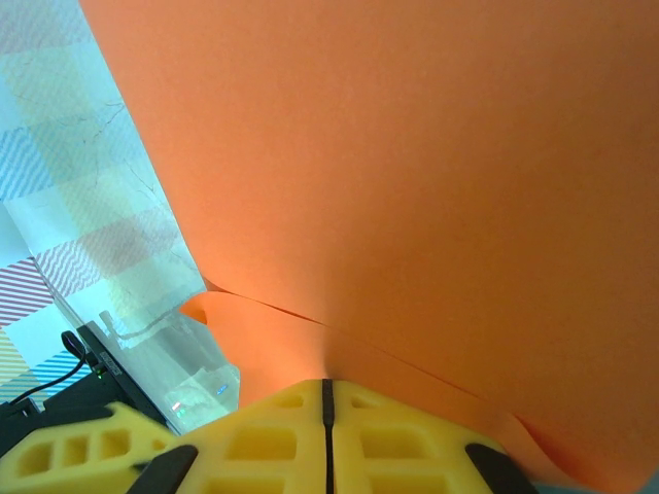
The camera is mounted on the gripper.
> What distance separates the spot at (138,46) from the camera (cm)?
8.0 centimetres.
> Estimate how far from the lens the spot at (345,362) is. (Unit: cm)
8.5 centimetres.
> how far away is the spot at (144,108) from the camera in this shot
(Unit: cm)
9.0 centimetres.
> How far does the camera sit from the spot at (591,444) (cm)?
5.3 centimetres.
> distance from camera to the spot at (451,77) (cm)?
4.3 centimetres.
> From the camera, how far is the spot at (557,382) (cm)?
5.2 centimetres.
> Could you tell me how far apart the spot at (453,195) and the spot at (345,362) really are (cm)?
4.8 centimetres.
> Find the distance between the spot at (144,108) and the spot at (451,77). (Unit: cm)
7.2 centimetres.
